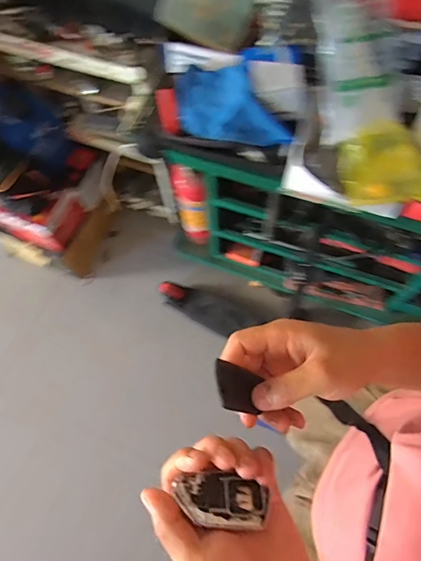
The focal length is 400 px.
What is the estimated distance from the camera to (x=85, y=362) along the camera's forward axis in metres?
1.528

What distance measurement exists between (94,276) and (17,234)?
0.323 metres

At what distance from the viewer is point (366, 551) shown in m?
0.448

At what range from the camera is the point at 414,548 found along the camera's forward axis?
14.94 inches

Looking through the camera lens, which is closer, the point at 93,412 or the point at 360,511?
the point at 360,511

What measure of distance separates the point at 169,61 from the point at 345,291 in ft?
3.005

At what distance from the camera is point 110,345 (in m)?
1.562

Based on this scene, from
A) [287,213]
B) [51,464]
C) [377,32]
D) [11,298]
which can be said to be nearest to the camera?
[377,32]

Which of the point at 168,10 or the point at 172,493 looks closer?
the point at 172,493

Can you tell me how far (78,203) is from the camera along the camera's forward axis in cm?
140.5

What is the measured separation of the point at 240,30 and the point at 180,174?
476 millimetres

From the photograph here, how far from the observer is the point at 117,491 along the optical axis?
4.853ft

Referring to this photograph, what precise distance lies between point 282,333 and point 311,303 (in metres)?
1.217

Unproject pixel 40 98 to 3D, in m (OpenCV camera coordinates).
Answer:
(-0.567, -0.604, 1.232)

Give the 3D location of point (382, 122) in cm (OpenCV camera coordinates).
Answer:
(34.3, -31.6, 75.1)

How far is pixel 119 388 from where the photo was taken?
153.9cm

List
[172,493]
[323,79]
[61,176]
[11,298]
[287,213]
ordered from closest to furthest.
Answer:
[172,493] → [323,79] → [287,213] → [61,176] → [11,298]

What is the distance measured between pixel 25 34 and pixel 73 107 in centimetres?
33.2

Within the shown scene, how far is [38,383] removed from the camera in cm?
147.0

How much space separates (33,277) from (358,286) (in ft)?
4.355

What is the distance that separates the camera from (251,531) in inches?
12.53

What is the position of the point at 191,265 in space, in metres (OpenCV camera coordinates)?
(-0.077, -0.068, 1.601)
